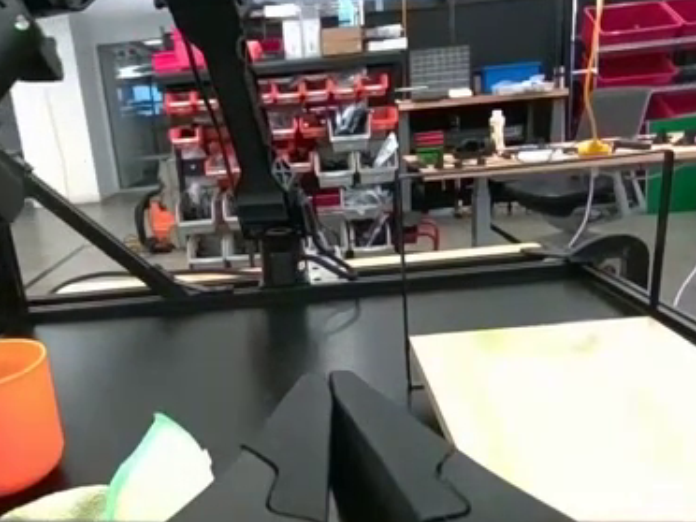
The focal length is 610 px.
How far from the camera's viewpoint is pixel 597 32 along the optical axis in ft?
12.628

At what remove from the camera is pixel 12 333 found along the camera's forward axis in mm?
698

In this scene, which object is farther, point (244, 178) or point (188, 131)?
point (188, 131)

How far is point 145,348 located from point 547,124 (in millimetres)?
3743

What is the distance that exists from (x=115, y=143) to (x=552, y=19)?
3.362 m

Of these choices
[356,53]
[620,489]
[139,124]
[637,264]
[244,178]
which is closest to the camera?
[620,489]

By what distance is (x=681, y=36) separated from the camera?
12.751 feet

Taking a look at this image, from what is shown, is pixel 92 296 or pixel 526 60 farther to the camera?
pixel 526 60

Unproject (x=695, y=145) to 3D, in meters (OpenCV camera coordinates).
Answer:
(1.240, -0.415, 2.390)

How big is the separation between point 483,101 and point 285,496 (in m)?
3.921

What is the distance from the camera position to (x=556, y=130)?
12.957 feet

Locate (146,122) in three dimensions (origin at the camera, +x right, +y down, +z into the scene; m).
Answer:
(-1.693, -1.160, 4.939)

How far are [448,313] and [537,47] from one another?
372.7cm

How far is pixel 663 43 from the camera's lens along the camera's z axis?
3.884 m

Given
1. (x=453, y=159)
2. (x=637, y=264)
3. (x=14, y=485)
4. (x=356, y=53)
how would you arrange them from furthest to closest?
(x=453, y=159), (x=356, y=53), (x=637, y=264), (x=14, y=485)

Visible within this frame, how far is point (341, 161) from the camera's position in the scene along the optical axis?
223.4cm

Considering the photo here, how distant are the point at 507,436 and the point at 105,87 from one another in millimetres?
5153

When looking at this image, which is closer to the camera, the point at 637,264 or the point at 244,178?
the point at 244,178

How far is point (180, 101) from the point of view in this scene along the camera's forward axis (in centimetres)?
217.1

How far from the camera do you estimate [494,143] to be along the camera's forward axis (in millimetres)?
2786

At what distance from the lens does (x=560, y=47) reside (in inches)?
158.67

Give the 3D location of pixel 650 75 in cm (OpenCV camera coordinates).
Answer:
(178.3, -110.3, 394.0)

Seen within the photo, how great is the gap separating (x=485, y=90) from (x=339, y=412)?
4021mm
